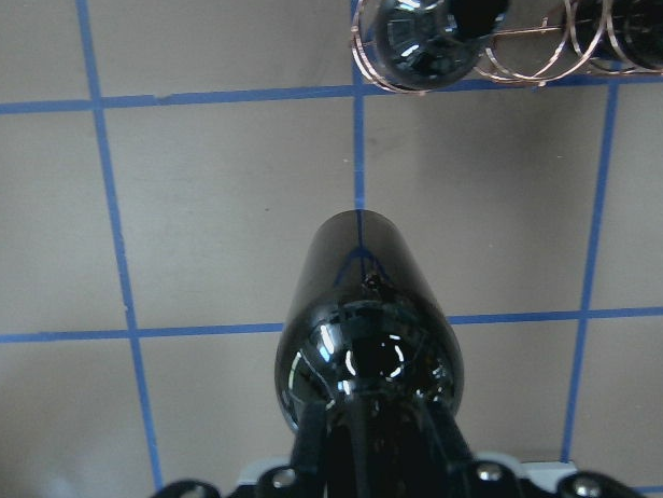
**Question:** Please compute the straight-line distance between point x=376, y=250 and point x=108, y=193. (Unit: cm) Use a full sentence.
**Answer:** From point x=376, y=250 to point x=108, y=193 it is 35.1 cm.

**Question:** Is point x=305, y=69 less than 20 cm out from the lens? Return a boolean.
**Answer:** false

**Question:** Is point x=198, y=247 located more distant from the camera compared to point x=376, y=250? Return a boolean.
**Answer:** true

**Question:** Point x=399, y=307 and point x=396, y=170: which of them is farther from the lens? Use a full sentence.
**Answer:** From the camera's viewpoint, the farther of point x=399, y=307 and point x=396, y=170 is point x=396, y=170.

